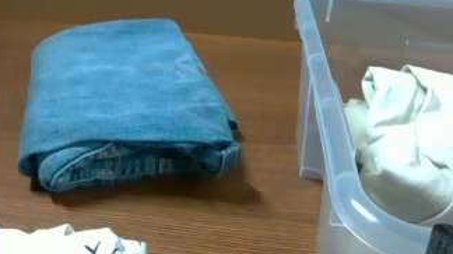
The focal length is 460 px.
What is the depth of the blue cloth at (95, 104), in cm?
38.8
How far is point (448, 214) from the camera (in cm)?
23.3
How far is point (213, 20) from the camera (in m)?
0.61
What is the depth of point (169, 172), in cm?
35.3
